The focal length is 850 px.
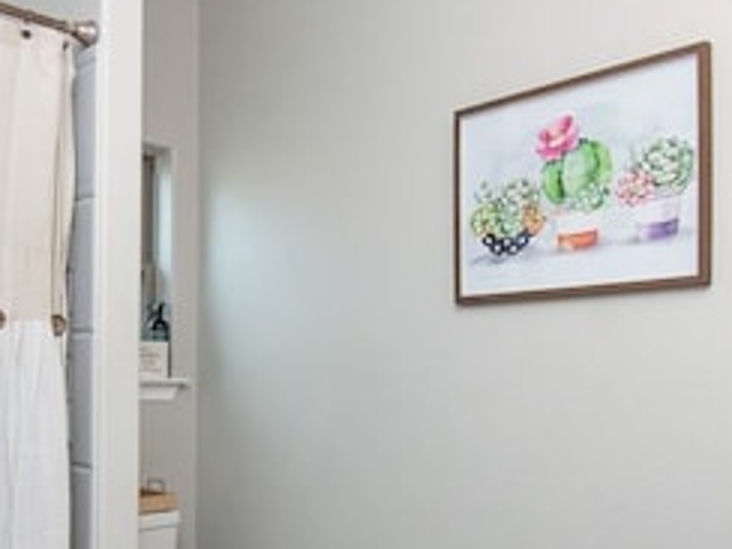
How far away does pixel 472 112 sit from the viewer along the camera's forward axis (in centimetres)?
232

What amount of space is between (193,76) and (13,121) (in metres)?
1.37

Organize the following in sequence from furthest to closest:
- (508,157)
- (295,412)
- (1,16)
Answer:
(295,412) → (508,157) → (1,16)

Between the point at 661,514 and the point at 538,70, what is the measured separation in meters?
1.08

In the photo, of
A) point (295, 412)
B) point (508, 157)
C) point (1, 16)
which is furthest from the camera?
point (295, 412)

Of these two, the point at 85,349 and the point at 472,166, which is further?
the point at 472,166

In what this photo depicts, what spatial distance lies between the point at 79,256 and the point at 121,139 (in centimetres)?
29

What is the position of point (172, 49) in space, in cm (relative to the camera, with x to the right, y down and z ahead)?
(-70, -77, 311)

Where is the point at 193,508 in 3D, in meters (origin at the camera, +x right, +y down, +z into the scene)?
(-0.63, 0.85, 2.94)

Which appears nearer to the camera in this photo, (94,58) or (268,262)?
(94,58)

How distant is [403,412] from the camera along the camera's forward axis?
2.38 m

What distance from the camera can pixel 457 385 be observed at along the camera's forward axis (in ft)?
7.44

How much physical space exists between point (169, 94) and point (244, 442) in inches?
49.4

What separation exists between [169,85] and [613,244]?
174 cm

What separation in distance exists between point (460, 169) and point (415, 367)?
0.54m

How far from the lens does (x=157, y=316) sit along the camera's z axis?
3.00 meters

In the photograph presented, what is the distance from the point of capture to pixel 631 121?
6.64ft

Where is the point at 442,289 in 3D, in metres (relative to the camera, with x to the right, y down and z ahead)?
(0.19, 0.05, 2.34)

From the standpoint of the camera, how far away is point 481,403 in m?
2.21

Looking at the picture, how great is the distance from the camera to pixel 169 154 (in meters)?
3.07

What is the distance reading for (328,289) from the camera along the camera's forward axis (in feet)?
8.63

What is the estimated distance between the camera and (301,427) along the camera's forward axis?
264cm

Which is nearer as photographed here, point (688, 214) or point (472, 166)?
point (688, 214)
